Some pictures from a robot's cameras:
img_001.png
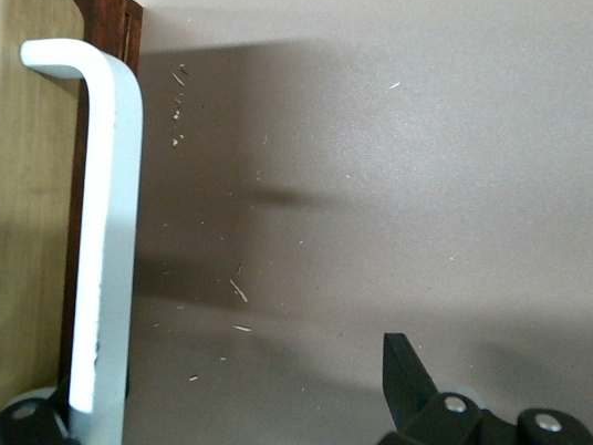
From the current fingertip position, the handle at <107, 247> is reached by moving 3 centimetres left, 5 centimetres up and 5 centimetres back.
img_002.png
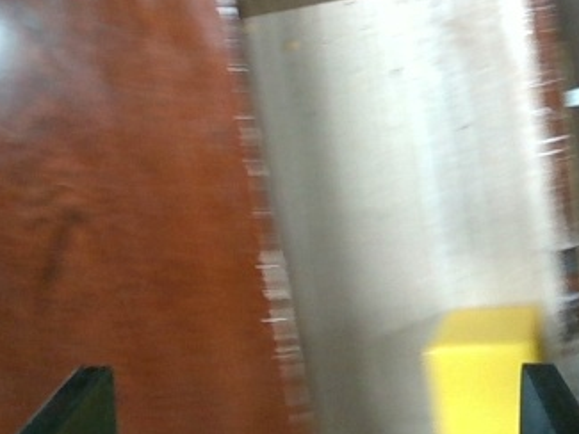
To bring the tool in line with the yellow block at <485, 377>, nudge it right.
